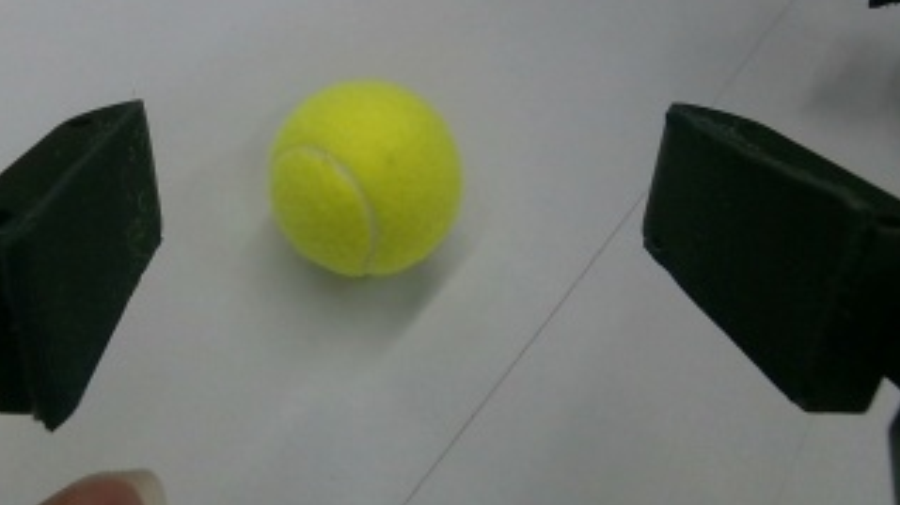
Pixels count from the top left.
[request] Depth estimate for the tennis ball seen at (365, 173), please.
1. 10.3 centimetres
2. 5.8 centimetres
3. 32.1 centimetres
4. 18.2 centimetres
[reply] 4. 18.2 centimetres
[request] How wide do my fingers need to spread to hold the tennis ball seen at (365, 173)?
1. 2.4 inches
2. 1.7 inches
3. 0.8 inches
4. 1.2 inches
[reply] 1. 2.4 inches
